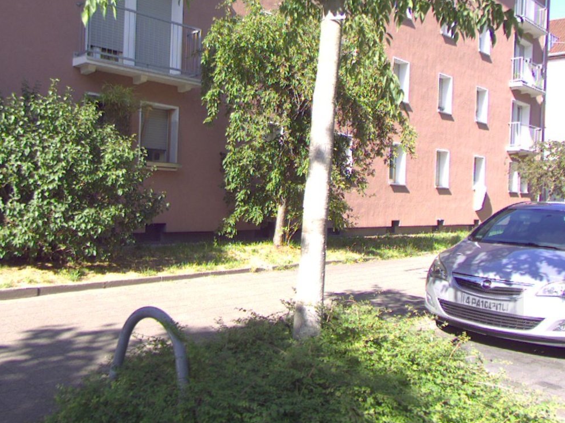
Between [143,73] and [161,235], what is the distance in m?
3.52

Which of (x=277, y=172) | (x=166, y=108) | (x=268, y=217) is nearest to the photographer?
(x=277, y=172)

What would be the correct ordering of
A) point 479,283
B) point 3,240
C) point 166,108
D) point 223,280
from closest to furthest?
point 479,283
point 3,240
point 223,280
point 166,108

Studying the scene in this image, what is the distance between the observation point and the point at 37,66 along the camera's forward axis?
10.1 metres

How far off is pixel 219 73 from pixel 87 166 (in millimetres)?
3715

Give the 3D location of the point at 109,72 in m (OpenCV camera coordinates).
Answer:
(-3.55, -2.77, 11.30)

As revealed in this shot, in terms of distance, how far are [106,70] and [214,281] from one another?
528cm

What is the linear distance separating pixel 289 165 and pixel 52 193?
515cm

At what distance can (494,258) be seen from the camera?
624 centimetres

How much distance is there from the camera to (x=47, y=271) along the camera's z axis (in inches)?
310

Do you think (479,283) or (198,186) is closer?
(479,283)

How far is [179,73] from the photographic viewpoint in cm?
1203

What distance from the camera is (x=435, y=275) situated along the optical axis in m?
6.52

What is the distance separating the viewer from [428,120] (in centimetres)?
2164

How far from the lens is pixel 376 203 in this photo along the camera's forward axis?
63.1 feet

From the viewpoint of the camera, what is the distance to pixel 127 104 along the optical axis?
11118 mm

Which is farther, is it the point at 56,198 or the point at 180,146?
the point at 180,146

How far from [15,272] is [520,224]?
271 inches

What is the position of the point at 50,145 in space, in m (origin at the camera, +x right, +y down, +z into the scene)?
(-3.48, -0.95, 8.14)

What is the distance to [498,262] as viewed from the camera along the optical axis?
6209mm

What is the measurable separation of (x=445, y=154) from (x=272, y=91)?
14094 millimetres

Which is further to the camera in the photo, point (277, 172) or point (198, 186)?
point (198, 186)

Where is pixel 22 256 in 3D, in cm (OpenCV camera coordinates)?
(-418, 71, 870)
